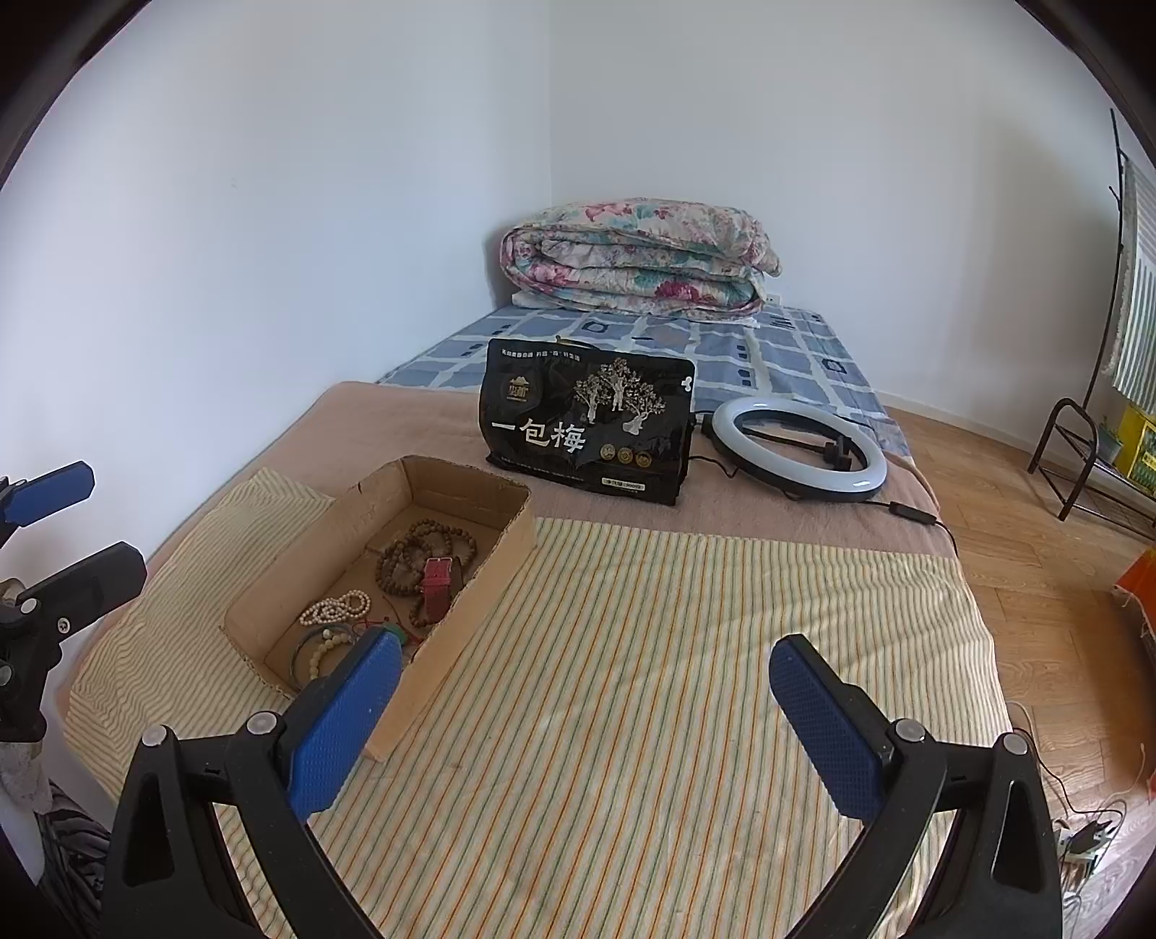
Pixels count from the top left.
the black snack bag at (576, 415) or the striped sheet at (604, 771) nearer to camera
The striped sheet is nearer the lens.
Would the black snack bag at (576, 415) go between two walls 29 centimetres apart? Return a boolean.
true
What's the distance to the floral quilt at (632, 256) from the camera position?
It's about 1042 millimetres away.
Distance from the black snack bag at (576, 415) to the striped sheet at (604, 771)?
Close to 348 millimetres.
